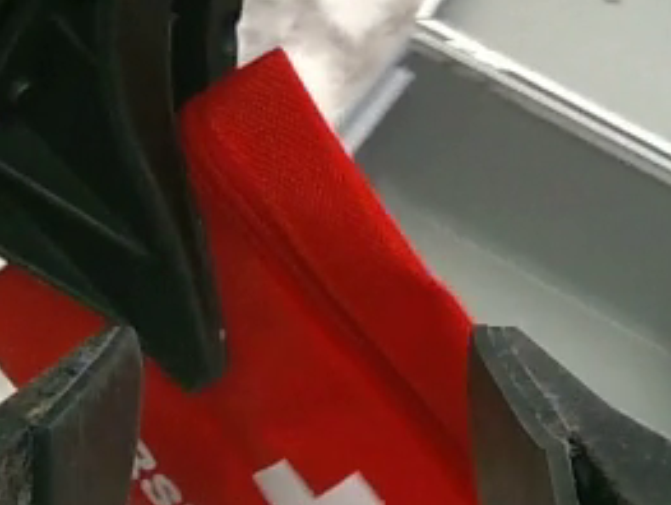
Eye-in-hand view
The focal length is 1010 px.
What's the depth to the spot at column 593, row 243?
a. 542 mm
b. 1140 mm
a

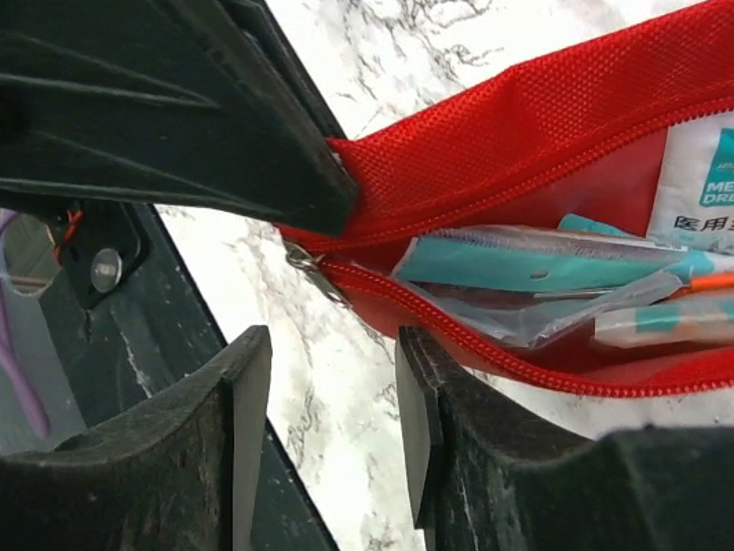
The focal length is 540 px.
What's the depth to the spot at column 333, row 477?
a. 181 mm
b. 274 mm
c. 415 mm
b

